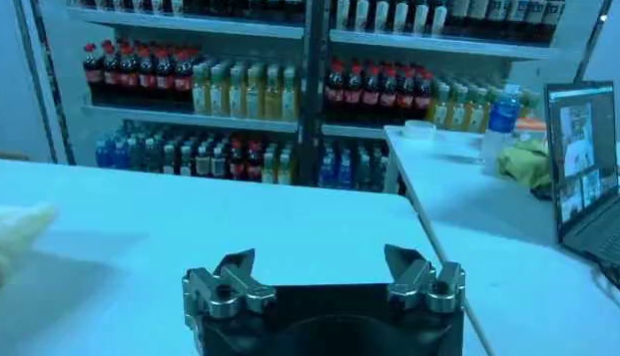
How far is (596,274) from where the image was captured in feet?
1.40

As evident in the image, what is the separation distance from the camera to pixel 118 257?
0.45 m

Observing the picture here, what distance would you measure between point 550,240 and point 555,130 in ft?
0.54

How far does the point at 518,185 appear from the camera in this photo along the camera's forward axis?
2.039ft

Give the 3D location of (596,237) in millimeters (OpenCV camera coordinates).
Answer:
(415, 87, 466)

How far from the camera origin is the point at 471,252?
17.91 inches

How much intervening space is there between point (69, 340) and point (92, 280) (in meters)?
0.08

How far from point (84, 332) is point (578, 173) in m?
0.70

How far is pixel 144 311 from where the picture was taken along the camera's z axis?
38.3 centimetres

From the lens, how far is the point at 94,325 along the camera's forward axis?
362 millimetres

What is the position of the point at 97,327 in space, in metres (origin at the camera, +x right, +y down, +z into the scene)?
(-0.236, 0.166, 0.360)

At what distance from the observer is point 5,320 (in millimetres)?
359

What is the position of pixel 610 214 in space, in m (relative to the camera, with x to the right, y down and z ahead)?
(0.480, 0.059, 0.516)

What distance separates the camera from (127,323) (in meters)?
0.37

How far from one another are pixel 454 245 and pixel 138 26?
4.787ft

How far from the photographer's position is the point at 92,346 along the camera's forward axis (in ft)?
1.12

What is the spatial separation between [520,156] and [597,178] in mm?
132

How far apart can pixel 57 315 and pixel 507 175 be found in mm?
761
